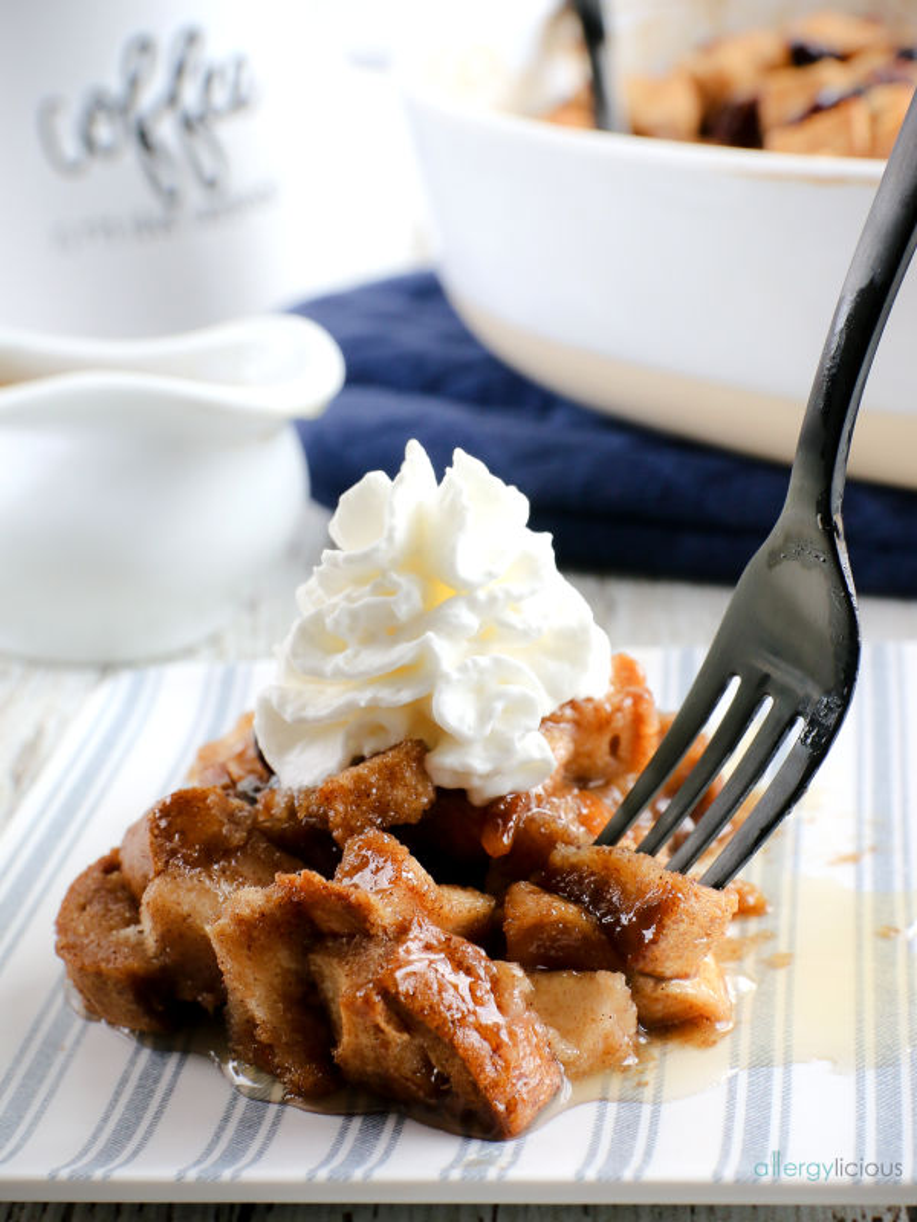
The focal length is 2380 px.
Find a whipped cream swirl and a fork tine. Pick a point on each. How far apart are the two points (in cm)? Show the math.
Whipped cream swirl: pixel (433, 637), depth ≈ 39.3 cm
Fork tine: pixel (706, 764), depth ≈ 40.3 cm
Gap across the image ≈ 5.1 cm
Depth gap = 40.3 − 39.3 = 1.0 cm
Total distance = √(gap across the image² + depth gap²) = √(5.1² + 1.0²) = 5.2 cm
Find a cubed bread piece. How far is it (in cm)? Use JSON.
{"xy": [439, 1028], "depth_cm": 35.4}
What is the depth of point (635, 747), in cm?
42.4
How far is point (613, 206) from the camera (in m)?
0.527
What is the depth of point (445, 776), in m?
0.391
